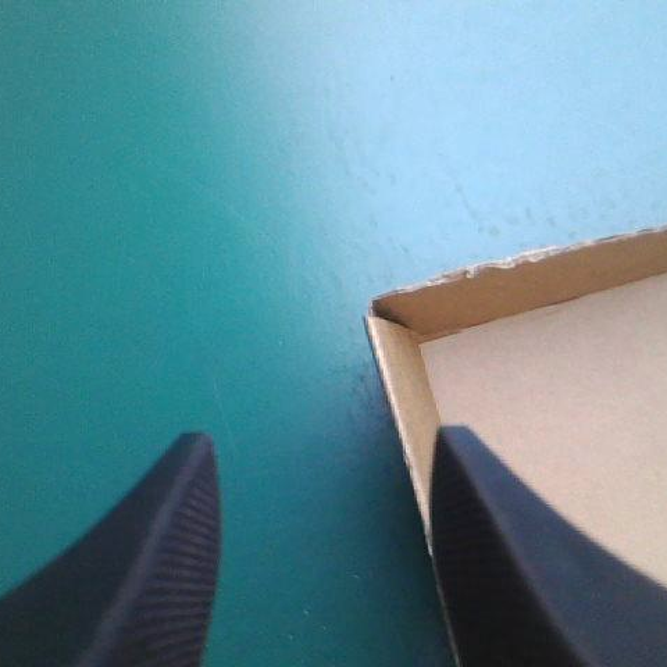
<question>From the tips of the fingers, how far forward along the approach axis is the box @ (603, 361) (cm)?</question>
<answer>18.5 cm</answer>
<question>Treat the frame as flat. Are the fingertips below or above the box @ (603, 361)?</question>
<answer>below</answer>
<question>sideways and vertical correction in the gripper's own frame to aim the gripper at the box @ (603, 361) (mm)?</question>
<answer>right by 131 mm, down by 68 mm</answer>
